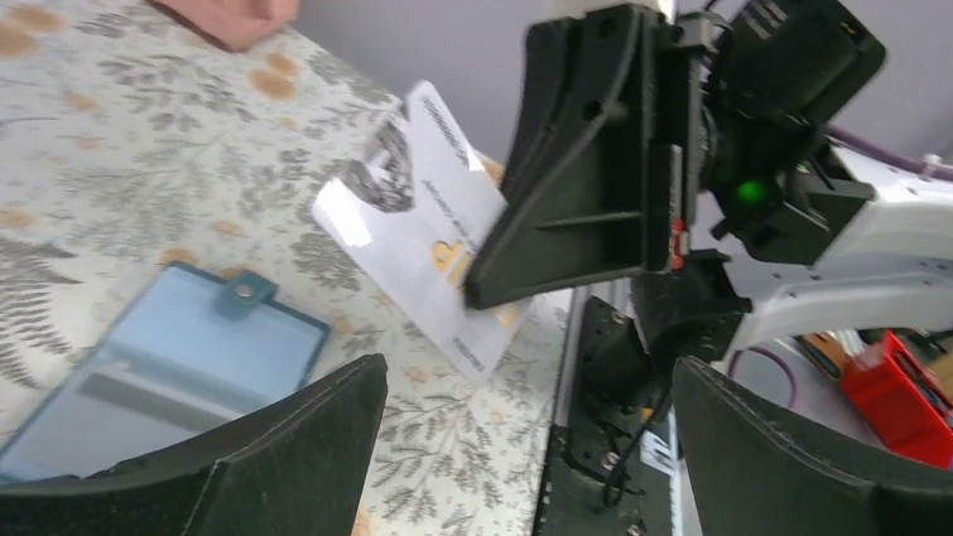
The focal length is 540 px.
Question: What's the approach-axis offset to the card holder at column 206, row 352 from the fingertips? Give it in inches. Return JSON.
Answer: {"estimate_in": 3.5}

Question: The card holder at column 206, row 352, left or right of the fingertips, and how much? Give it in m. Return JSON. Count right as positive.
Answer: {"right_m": -0.184}

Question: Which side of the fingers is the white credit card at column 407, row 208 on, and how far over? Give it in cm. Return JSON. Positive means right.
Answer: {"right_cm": -3.4}

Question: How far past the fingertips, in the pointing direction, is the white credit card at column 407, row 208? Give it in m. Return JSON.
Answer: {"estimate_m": 0.034}

